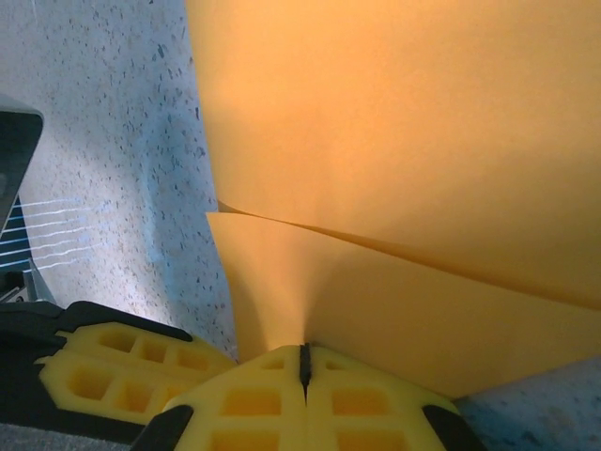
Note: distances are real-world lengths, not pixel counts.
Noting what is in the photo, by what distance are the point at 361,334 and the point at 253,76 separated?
0.213 feet

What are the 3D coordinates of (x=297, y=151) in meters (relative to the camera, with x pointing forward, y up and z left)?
(0.082, 0.017, 0.001)

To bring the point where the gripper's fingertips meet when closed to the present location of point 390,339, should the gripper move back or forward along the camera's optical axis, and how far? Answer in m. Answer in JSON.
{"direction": "back", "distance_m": 0.019}

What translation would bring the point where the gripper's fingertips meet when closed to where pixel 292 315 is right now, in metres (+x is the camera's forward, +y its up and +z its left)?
(0.003, 0.012, 0.004)

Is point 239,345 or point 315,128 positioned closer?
point 315,128

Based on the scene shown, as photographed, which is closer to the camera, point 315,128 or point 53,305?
point 315,128

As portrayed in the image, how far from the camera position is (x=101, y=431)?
0.257 feet

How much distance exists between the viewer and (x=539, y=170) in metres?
0.05

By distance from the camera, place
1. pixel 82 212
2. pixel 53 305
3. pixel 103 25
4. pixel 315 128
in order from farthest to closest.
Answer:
pixel 82 212, pixel 103 25, pixel 53 305, pixel 315 128

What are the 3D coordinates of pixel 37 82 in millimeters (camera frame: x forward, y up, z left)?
(279, 113, 203)

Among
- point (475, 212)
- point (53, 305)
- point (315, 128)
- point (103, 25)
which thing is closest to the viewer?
point (475, 212)

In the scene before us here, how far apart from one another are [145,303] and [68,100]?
138 millimetres

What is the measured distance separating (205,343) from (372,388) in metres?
0.07

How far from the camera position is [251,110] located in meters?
0.09

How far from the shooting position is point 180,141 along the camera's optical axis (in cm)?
12.5

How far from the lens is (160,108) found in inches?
5.17

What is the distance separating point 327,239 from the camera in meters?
0.08

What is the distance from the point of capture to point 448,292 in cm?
6.2

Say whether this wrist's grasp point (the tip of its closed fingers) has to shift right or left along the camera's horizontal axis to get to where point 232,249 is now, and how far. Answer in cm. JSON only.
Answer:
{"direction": "left", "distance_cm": 2.3}

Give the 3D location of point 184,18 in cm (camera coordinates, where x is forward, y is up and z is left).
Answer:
(10.8, 6.2, 3.5)

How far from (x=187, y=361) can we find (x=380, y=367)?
0.213ft

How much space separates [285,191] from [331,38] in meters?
0.03

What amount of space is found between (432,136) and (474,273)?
2.3 centimetres

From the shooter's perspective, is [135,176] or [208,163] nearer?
[208,163]

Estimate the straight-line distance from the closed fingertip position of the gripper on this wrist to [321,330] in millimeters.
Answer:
12

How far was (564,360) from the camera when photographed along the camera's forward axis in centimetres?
5.2

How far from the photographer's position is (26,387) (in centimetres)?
8.2
